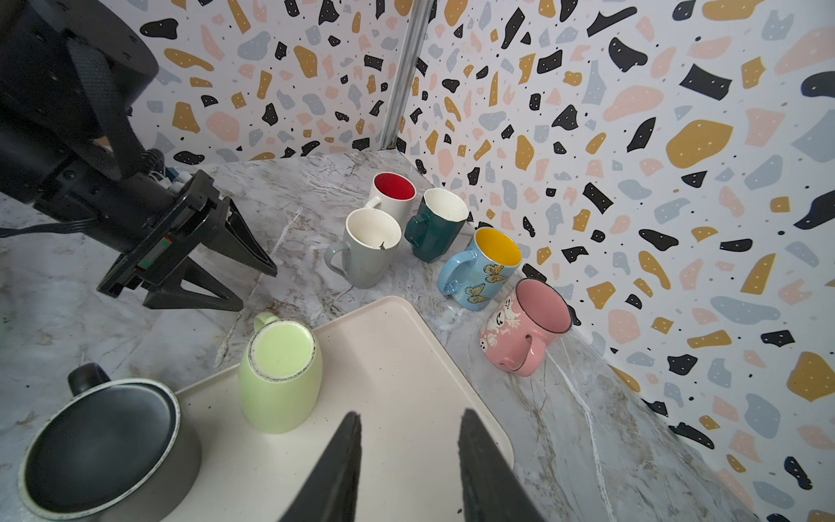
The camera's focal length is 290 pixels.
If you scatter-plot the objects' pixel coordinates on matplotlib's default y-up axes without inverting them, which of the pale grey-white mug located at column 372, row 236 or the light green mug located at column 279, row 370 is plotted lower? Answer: the pale grey-white mug
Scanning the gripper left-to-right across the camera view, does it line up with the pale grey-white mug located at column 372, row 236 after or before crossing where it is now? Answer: before
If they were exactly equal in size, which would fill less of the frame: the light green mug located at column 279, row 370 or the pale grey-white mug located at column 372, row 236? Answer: the pale grey-white mug
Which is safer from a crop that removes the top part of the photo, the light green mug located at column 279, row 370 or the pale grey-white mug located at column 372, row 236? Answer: the light green mug
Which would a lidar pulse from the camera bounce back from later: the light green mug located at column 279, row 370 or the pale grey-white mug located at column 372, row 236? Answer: the pale grey-white mug
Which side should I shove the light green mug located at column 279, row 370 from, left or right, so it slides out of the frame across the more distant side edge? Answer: left
